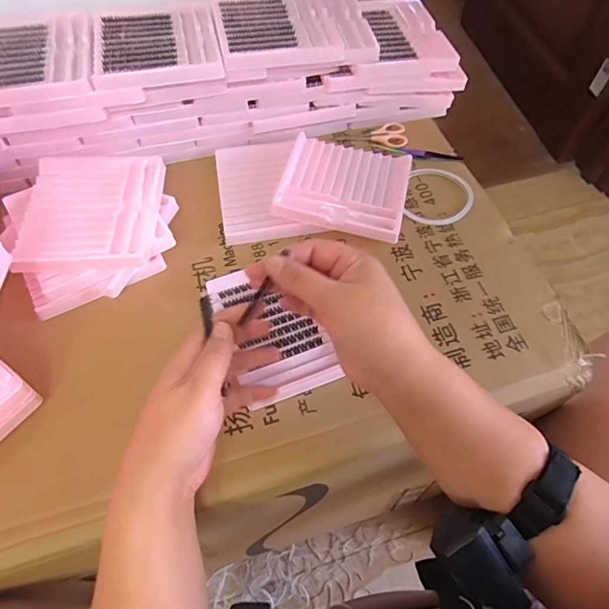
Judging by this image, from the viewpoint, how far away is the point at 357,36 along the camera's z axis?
543 millimetres

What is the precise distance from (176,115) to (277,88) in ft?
0.402

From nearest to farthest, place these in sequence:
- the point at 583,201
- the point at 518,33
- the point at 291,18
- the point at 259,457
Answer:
the point at 259,457 → the point at 291,18 → the point at 583,201 → the point at 518,33

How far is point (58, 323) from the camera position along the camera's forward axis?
0.465 m

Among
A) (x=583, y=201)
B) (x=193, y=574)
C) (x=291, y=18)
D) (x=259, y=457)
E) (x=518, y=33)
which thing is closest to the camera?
(x=193, y=574)

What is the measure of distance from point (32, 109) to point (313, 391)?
403 millimetres

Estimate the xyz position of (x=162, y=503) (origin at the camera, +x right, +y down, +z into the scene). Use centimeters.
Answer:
(-9.0, 12.6, 29.4)

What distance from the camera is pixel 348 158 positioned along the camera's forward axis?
22.40 inches

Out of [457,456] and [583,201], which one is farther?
[583,201]

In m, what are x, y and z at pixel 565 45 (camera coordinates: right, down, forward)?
(0.748, -0.745, 1.330)

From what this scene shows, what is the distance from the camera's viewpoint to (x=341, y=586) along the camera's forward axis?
0.800 meters

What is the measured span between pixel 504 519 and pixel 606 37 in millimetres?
1352

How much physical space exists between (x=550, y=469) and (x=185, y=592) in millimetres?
249

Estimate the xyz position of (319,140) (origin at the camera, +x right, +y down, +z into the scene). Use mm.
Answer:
(20, -214, 603)

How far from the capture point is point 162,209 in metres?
0.503

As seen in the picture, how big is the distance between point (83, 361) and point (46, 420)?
0.061m

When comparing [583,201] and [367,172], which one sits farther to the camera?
[583,201]

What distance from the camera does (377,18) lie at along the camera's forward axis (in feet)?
2.020

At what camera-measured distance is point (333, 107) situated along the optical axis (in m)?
0.577

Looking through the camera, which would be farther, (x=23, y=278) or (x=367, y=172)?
(x=367, y=172)

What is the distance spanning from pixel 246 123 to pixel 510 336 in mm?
389

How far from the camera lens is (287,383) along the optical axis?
42.6 centimetres

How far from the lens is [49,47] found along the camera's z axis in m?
0.502
